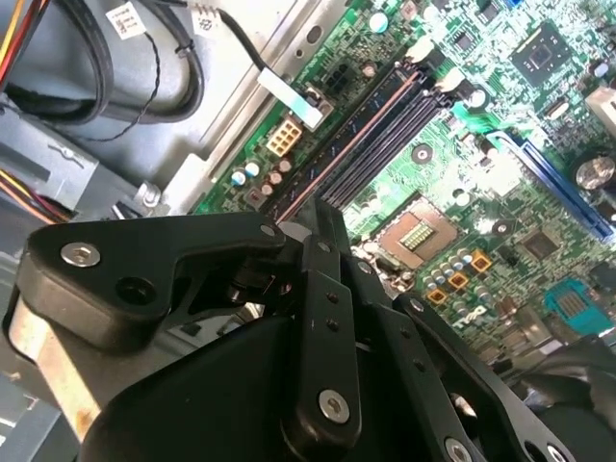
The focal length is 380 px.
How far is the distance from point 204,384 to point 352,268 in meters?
0.07

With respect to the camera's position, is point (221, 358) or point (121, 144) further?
point (121, 144)

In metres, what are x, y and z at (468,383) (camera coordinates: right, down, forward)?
(0.040, 0.038, 0.095)

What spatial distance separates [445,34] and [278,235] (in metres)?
0.14

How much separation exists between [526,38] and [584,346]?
0.17 meters

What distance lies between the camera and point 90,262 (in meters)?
0.07

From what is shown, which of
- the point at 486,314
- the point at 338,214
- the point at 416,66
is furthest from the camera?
the point at 486,314

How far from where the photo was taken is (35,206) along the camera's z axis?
0.717 ft

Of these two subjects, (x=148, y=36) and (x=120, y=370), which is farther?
(x=148, y=36)

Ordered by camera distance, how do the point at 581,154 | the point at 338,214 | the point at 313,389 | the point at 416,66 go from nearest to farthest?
the point at 313,389, the point at 338,214, the point at 416,66, the point at 581,154

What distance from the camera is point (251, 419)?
0.06m

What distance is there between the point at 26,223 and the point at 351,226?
0.19 metres

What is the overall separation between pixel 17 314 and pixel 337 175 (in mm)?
173

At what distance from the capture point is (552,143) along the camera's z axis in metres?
0.21

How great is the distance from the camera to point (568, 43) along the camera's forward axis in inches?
7.19

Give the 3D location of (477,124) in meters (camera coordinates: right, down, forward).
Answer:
(0.092, -0.057, 0.204)

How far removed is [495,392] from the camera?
3.54 inches

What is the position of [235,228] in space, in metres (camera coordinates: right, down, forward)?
(-0.020, 0.000, 0.104)

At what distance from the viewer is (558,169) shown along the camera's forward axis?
21.2cm

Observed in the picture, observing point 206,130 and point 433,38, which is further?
point 206,130

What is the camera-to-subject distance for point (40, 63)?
0.20m

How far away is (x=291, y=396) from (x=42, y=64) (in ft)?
0.75

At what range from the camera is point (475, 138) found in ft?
0.68
